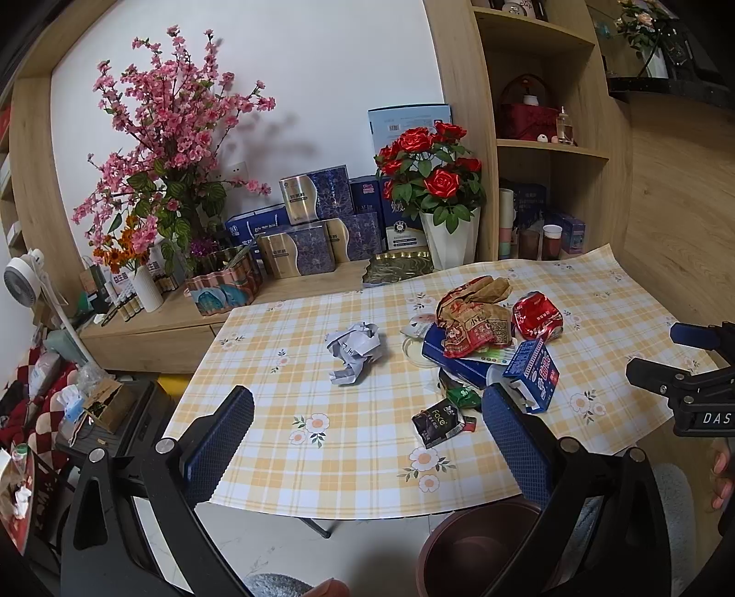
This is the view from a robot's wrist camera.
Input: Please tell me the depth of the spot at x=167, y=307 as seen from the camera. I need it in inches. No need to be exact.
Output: 38 in.
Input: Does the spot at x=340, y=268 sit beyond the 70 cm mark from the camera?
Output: Yes.
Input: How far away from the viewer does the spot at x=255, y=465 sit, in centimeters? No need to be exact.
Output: 35 cm.
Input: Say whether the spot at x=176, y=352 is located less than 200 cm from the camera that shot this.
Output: Yes.
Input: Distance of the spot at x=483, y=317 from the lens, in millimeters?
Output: 393 mm.
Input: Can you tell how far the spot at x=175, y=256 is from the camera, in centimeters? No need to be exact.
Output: 95 cm.
